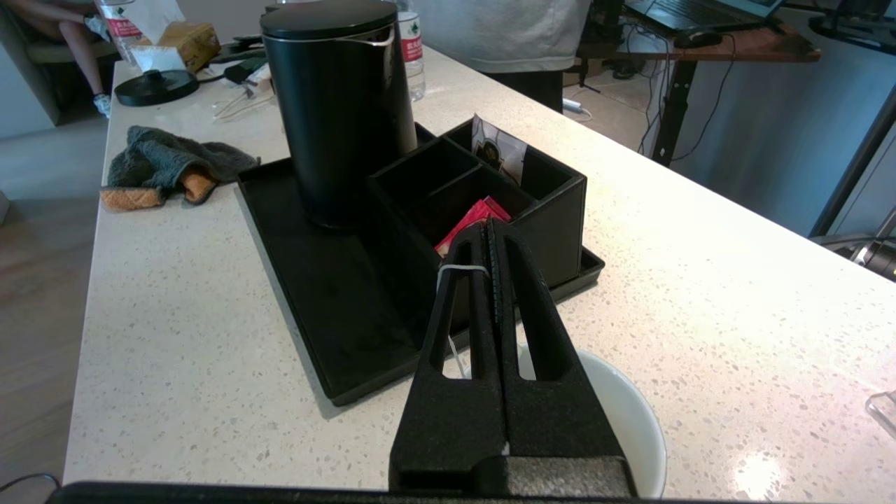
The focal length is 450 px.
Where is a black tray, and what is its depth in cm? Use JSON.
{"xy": [359, 310], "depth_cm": 37.0}
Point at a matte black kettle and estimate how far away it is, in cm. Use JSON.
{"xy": [331, 37], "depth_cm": 34.8}
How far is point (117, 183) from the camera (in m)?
0.52
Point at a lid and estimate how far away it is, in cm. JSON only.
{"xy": [157, 88], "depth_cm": 79.3}
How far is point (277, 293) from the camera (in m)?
0.40
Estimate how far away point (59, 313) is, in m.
1.64
